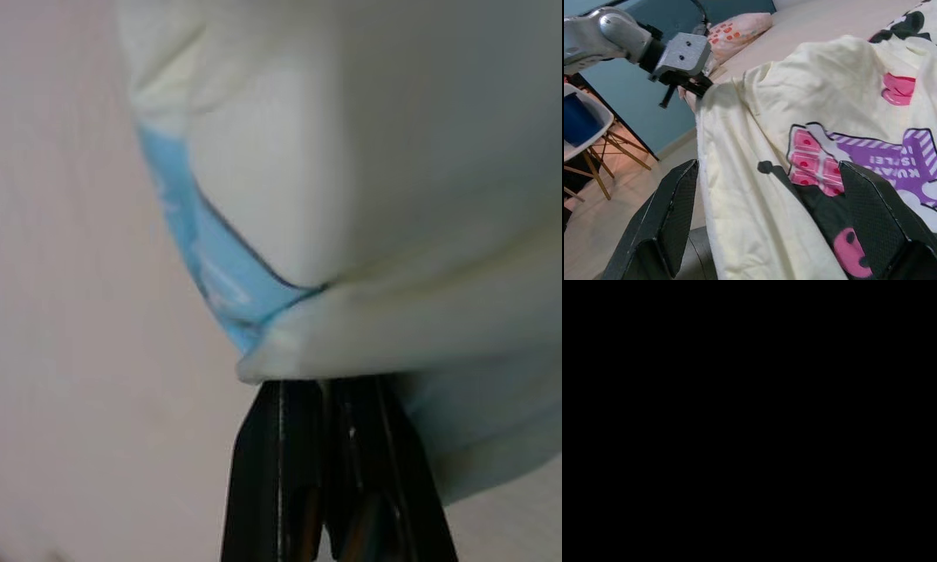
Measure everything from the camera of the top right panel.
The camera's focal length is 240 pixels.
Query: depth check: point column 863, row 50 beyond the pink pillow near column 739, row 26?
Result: nope
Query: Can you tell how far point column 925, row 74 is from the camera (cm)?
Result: Roughly 29.5 centimetres.
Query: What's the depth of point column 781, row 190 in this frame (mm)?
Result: Point column 781, row 190 sits about 243 millimetres away.
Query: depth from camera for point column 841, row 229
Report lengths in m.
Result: Somewhere near 0.201 metres.
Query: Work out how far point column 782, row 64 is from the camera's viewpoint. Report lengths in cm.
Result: About 34.5 centimetres.
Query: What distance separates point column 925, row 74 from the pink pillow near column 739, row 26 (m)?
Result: Roughly 1.060 metres in a straight line.
